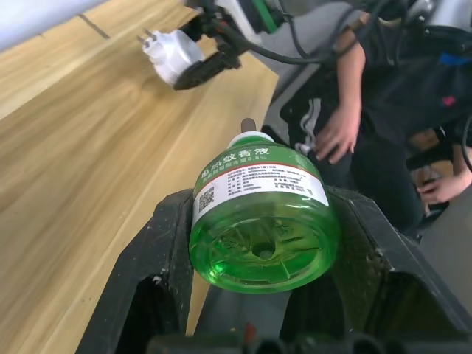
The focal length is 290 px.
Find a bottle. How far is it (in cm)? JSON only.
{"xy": [266, 232], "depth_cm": 7.5}
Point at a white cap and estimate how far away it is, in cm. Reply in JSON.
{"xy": [172, 51], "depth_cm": 32.4}
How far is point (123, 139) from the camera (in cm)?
31.1
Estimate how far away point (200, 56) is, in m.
0.351
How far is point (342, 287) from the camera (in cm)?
7.7
